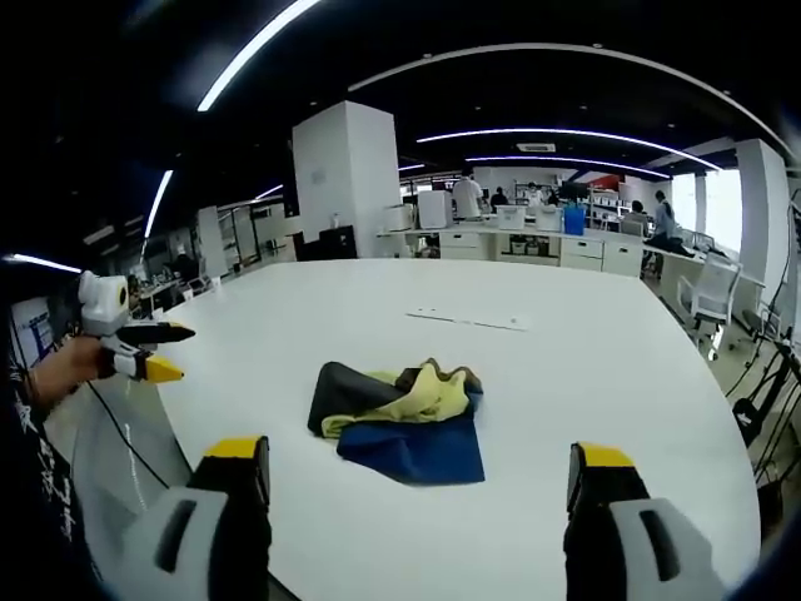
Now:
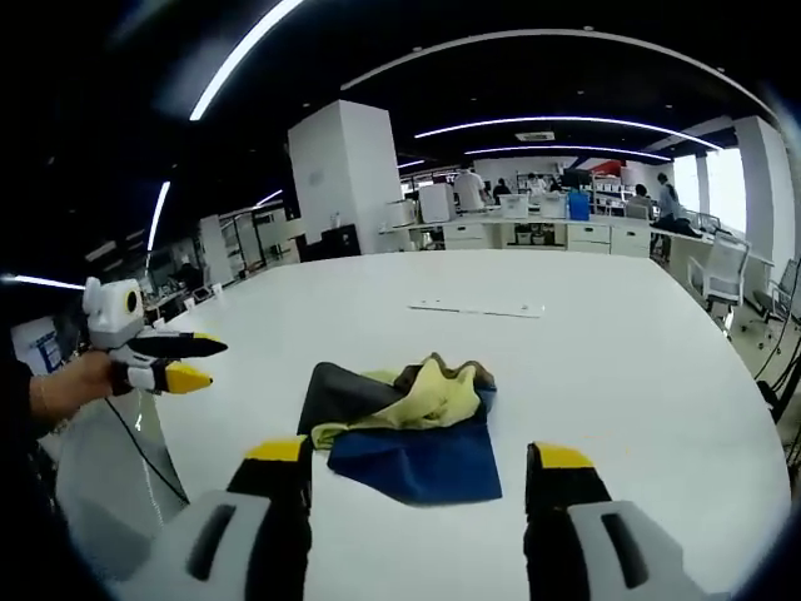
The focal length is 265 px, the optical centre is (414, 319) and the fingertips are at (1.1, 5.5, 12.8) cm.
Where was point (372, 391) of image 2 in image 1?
[374, 388]
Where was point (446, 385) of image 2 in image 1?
[440, 386]
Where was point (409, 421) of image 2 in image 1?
[408, 415]
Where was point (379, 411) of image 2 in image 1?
[383, 406]
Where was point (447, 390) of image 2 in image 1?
[441, 390]
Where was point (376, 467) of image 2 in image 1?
[378, 453]
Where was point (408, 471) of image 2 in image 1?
[407, 457]
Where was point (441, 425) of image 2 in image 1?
[435, 420]
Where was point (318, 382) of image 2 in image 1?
[326, 379]
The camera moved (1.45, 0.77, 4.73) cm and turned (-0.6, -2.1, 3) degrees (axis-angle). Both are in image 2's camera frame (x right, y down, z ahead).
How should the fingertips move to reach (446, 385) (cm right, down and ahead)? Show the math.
Match in image 1: (440, 386)
Lens distortion: small
With the camera's turn undone = (440, 386) rotated by (0.6, 2.1, -3) degrees = (453, 382)
Disparity in x = 453 - 446 = 7 px, too small to triangulate
Depth by eye ≈ 26.7 cm
Right of the camera ≈ 3.3 cm
Down from the camera ≈ 6.8 cm
Offset = (right, down, depth) - fingertips = (3.3, 6.8, 26.7) - (1.1, 5.5, 12.8) = (2.2, 1.3, 13.9) cm
Is that point where the fingertips would close? no
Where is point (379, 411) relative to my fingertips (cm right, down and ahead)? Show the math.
Match in image 1: (383, 406)
Lens distortion: small
With the camera's turn undone = (383, 406) rotated by (0.6, 2.1, -3) degrees = (397, 404)
Disparity in x = 397 - 379 = 18 px
Pixels from centre = 397 - 414 = -17 px
Depth = (focal length × move right - pixels from centre × move ahead) / disparity = (265 × 1.45 - (-17) × 4.73) / 18 = (384.25 - (-80.41)) / 18 = 464.66 / 18 = 25.8 cm
Right of the camera ≈ -3.5 cm
Down from the camera ≈ 9.4 cm
Offset = (right, down, depth) - fingertips = (-3.5, 9.4, 25.8) - (1.1, 5.5, 12.8) = (-4.6, 3.9, 13.0) cm
Is that point where the fingertips would close? no
